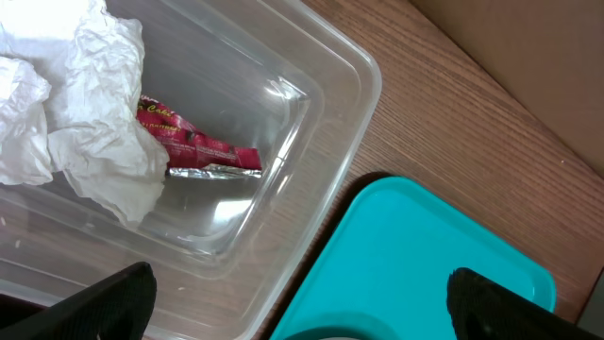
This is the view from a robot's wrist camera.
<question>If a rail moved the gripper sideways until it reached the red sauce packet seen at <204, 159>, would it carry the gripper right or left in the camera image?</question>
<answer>left</answer>
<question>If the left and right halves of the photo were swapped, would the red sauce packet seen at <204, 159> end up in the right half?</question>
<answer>yes</answer>
